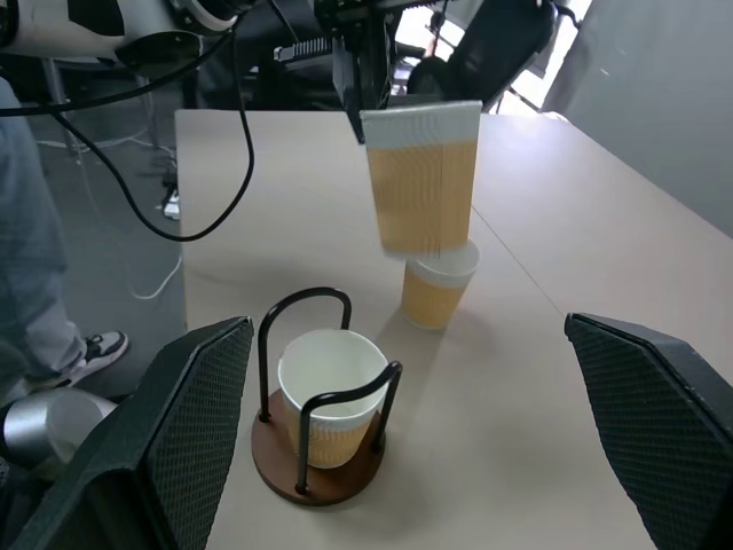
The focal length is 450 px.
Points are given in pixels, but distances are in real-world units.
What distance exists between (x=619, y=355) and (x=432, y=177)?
200 mm

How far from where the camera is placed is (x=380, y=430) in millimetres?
330

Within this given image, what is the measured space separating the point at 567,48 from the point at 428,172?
1.322m

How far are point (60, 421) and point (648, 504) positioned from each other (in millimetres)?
512

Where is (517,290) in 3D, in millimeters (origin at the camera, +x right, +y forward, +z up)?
(183, 526, -11)

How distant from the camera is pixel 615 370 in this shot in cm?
8.5

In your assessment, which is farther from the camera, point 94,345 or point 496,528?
point 94,345

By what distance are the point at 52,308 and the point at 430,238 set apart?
3.324 ft

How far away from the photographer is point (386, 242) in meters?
0.304

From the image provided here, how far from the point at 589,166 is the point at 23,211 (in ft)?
3.272

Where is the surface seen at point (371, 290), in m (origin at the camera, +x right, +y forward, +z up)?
(0.015, 0.490, -0.011)

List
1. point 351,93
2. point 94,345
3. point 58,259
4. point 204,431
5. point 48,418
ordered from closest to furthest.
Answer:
point 204,431 → point 351,93 → point 48,418 → point 58,259 → point 94,345

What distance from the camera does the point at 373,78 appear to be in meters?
0.273

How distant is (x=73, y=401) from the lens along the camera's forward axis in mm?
471

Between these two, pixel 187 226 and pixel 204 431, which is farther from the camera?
pixel 187 226

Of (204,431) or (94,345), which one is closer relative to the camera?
(204,431)

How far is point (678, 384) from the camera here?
7.0 cm

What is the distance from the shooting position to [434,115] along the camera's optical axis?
24.8 cm

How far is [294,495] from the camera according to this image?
319 mm

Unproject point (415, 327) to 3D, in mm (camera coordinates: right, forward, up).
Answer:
(57, 459, -46)

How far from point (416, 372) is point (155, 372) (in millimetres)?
361

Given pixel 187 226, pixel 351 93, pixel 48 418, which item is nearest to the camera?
pixel 351 93

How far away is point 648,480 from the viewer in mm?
76
